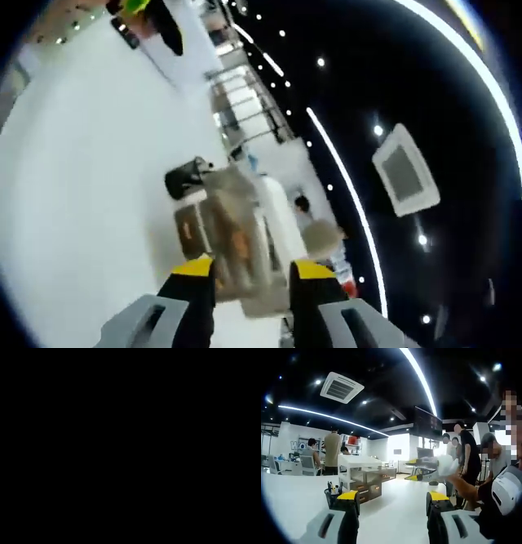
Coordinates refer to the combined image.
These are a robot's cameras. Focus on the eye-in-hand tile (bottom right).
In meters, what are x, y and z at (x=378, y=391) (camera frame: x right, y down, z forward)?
(-0.422, -1.809, 2.129)

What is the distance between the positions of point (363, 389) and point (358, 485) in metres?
2.634

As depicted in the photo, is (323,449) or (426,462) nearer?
(426,462)

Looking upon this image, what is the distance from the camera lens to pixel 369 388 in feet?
6.361

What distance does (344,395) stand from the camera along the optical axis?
60.72 inches

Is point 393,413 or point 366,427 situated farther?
point 366,427

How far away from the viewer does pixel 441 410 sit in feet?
8.738

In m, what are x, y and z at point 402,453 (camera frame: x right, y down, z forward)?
(0.571, 0.090, 5.270)

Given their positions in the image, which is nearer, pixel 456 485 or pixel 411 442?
pixel 456 485

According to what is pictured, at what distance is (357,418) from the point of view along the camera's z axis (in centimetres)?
374.2

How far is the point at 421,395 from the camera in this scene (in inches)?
86.65

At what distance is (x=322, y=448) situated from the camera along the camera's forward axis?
135.69 inches

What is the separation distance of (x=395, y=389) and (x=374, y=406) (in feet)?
3.718

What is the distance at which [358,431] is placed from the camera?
16.691 feet

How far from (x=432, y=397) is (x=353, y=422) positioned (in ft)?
11.753

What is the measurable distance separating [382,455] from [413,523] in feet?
17.885

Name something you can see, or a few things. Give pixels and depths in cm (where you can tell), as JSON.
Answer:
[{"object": "white desk organizer", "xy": [368, 478], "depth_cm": 29.5}, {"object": "black mesh pen holder", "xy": [332, 496]}, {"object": "office chair", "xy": [309, 464]}]

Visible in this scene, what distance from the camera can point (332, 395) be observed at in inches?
54.88
